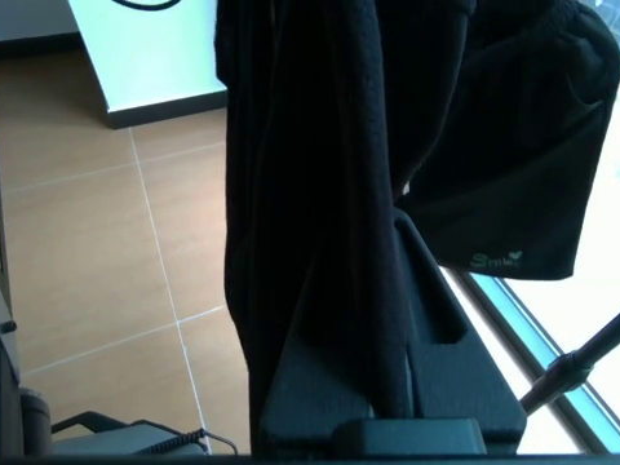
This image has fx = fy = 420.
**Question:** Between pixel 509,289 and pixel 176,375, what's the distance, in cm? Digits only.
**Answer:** 105.8

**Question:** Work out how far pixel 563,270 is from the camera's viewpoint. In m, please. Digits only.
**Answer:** 0.629

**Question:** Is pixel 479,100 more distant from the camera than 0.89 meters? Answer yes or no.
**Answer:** No.

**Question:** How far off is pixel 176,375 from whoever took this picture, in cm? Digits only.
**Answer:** 118.0

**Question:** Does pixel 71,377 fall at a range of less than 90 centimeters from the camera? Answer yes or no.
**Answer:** No.

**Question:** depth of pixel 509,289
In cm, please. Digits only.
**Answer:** 132.2

